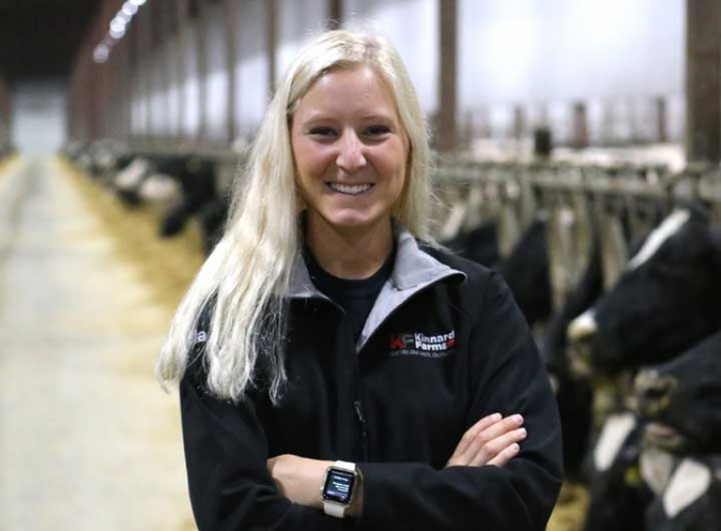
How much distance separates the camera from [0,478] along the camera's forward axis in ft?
18.2

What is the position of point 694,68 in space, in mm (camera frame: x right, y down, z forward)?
(1228, -724, 4848)

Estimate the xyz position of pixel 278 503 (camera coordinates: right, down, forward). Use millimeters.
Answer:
(-117, 339, 1880)

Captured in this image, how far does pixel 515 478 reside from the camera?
1.93 meters

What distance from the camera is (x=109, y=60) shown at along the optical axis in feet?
147

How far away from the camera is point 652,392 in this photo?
3.78 m

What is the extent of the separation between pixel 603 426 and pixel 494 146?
369 inches

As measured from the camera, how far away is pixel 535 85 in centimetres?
1244

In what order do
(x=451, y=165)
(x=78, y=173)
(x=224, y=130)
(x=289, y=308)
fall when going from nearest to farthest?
(x=289, y=308) < (x=451, y=165) < (x=224, y=130) < (x=78, y=173)

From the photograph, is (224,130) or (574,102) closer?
(574,102)

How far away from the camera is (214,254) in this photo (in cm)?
208

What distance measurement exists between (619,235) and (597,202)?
0.30 metres

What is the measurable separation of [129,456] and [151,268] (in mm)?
8088

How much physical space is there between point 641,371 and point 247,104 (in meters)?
21.2

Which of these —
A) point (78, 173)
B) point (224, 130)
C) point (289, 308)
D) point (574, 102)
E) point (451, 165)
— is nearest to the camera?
point (289, 308)

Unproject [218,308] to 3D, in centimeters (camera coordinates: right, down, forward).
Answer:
(-21, 6, 197)

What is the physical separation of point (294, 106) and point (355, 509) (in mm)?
610

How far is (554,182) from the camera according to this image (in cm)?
603

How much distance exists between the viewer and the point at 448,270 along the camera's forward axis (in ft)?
6.57

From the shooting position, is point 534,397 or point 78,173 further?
point 78,173

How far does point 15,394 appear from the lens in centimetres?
737

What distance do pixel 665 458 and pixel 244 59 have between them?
20959 mm
